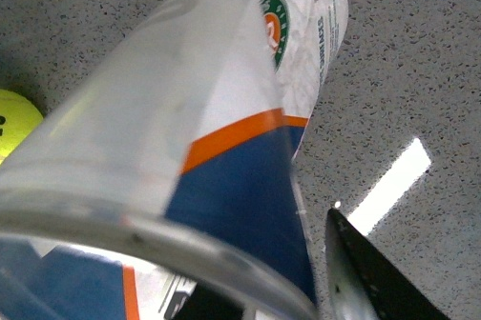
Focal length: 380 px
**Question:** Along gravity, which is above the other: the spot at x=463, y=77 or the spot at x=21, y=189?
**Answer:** spot at x=21, y=189

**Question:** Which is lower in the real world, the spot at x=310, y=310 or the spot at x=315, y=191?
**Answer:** spot at x=315, y=191

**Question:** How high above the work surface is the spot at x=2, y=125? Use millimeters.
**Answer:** 46

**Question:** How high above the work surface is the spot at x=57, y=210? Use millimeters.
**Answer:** 205

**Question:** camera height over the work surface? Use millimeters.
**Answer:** 249

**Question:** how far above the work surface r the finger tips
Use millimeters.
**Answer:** 171

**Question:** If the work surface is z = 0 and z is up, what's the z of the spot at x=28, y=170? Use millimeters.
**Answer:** 196

